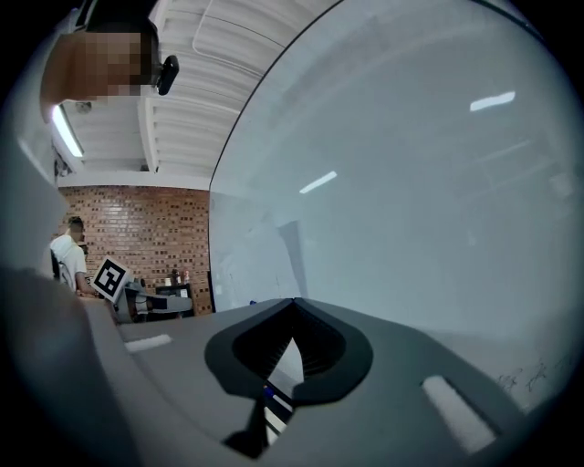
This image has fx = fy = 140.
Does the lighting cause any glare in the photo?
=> Yes, bright streaks of light are reflected on the large shiny surface.
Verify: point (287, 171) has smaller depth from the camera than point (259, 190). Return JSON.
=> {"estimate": true}
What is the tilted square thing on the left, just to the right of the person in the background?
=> A black-and-white patterned marker
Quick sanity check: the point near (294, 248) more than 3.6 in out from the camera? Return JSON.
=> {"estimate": true}
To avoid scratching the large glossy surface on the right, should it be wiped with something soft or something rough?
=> Soft
